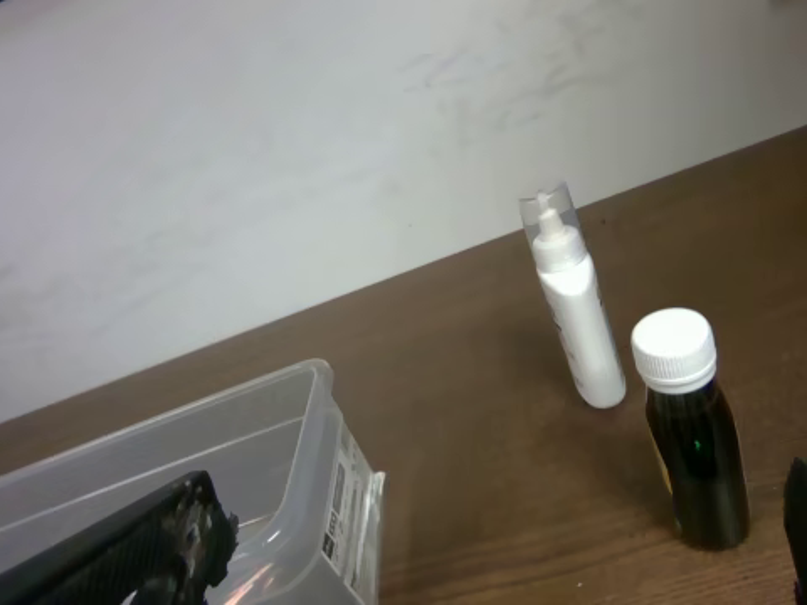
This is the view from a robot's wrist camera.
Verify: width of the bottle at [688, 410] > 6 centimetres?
No.

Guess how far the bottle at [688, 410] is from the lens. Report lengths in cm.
20.4 centimetres.

